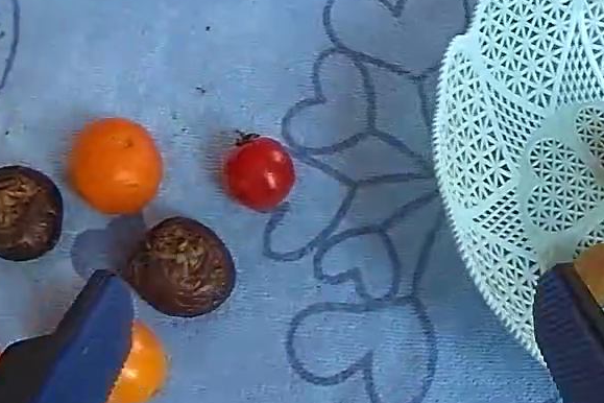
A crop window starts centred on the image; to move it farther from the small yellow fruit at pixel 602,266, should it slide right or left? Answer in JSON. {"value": "left"}
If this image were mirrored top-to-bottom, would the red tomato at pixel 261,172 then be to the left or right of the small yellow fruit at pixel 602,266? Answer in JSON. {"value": "left"}
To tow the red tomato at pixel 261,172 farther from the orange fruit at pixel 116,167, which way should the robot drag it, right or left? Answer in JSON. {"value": "right"}
